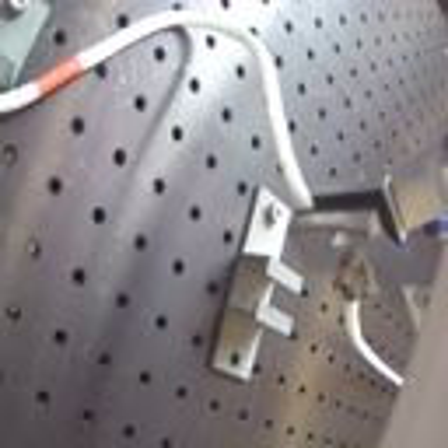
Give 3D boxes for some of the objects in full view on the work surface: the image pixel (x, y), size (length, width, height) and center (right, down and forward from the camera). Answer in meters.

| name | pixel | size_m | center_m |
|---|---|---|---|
| silver metal bracket | [250, 313] | [0.086, 0.038, 0.029] | [0.026, 0.030, 0.215] |

